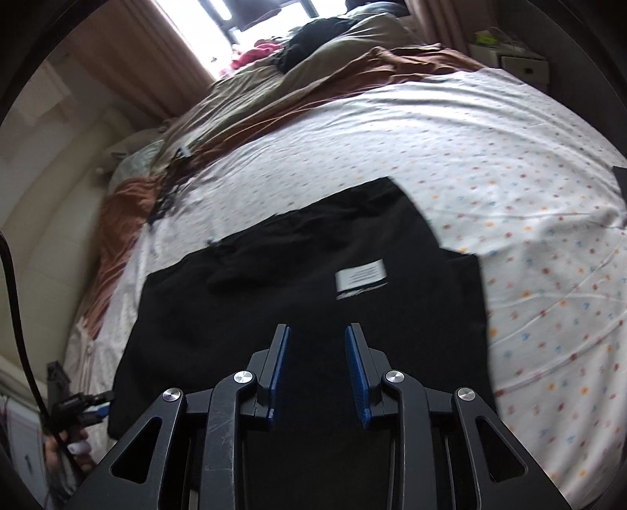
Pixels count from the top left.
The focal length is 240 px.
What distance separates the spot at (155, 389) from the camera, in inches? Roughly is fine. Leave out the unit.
9
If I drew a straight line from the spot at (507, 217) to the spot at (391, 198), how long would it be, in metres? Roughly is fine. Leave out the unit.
0.13
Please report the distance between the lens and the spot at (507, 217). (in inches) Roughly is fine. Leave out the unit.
8
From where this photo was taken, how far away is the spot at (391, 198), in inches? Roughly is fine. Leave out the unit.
10
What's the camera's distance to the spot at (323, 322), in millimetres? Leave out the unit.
203
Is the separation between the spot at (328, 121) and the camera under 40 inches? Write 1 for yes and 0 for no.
1
